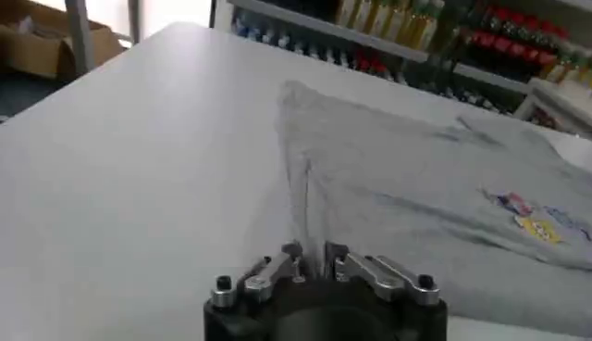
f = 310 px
Between the grey fabric near (416, 177) and point (219, 161), how far is it? [inches] Digits only.

9.3

Between point (298, 227) and point (473, 60), how far is it? [inches] Digits only.

58.0

Between point (114, 145) and point (482, 246), how far is it? [inches] Digits only.

14.4

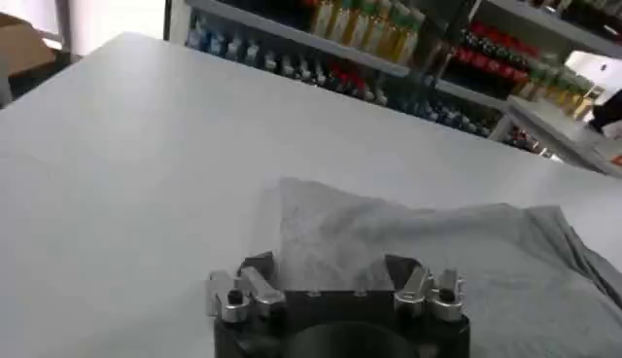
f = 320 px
Between point (586, 36) and the shirt near (437, 263), how far is it? [inches] Digits only.

65.6

Between point (156, 177) and point (87, 139), how far is it? [inches] Digits only.

2.8

Between point (599, 204) and point (86, 228), how far is it? [inches] Digits only.

30.1

